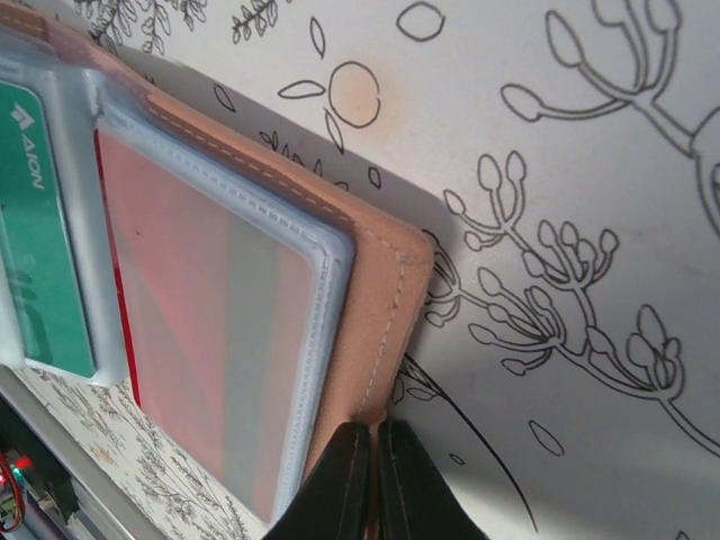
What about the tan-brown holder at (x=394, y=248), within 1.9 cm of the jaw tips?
no
